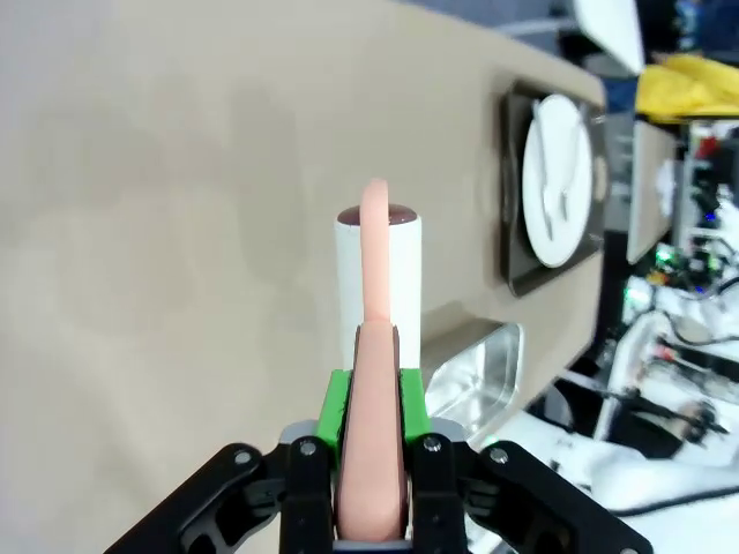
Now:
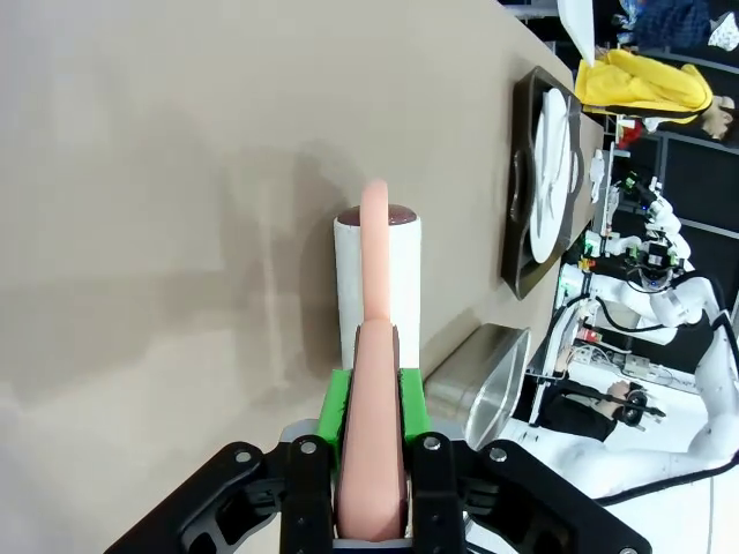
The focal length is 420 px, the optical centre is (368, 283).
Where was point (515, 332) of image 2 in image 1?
[501, 325]
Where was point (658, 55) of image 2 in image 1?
[726, 58]
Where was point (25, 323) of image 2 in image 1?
[68, 271]
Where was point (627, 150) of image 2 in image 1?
[708, 161]
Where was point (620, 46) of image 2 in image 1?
[683, 51]
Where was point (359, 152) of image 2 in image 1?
[304, 169]
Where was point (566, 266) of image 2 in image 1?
[632, 278]
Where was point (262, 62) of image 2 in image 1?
[215, 116]
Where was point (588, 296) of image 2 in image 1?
[654, 309]
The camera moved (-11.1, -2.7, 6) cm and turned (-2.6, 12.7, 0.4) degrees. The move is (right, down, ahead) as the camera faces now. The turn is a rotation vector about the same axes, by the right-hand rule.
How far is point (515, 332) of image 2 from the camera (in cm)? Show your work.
In image 1: (501, 325)
Lens distortion: small
Corrected for the turn = (501, 325) rotated by (2.6, -12.7, -0.4) degrees = (404, 304)
Shift in x = 404 - 515 = -111 px
Pixels from centre = 404 - 368 = 36 px
Depth = (focal length * move right - pixels from centre * move ahead) / shift = (420 * (-11.1) - 36 * 6) / (-111) = (-4662 - 216) / (-111) = -4878 / (-111) = 43.9 cm
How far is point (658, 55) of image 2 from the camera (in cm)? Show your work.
In image 1: (726, 58)
Lens distortion: too large to triangulate
Estimated depth: about 310.7 cm
